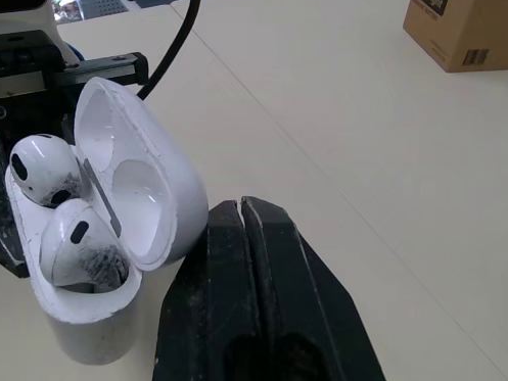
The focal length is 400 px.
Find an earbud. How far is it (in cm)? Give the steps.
Position in the image: (44, 162)
Edge pixels: (16, 183), (75, 156)
Apparent size = sqrt((75 - 16)**2 + (183 - 156)**2) = 65 px
True size ~ 1.4 cm
Depth = focal length * true size / apparent size = 400 * 1.4 / 65 = 8.6 cm
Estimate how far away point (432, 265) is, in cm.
27.2
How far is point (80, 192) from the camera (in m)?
0.095
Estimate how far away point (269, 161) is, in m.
0.367
